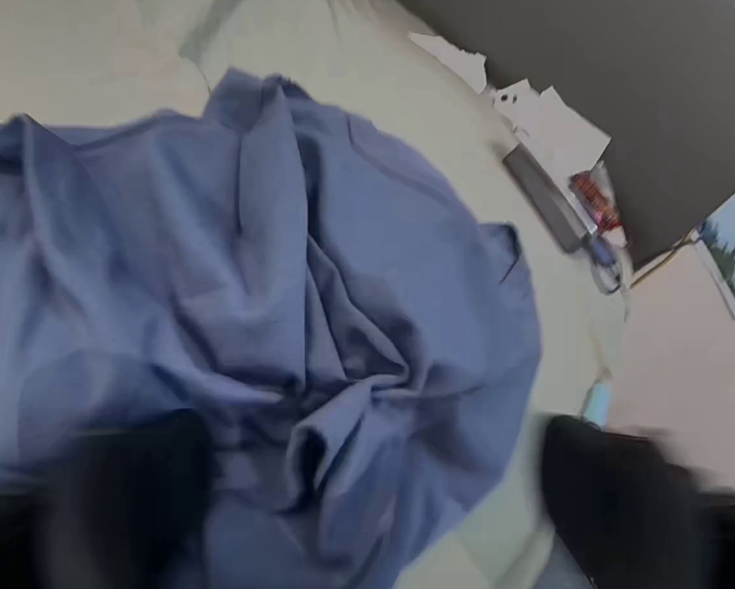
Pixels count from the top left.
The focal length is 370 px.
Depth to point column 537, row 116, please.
53.6 centimetres

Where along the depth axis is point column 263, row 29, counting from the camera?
26.4 centimetres

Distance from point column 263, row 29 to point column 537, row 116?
48.0 centimetres

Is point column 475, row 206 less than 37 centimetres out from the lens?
Yep

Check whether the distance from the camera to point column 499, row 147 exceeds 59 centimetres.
Nope

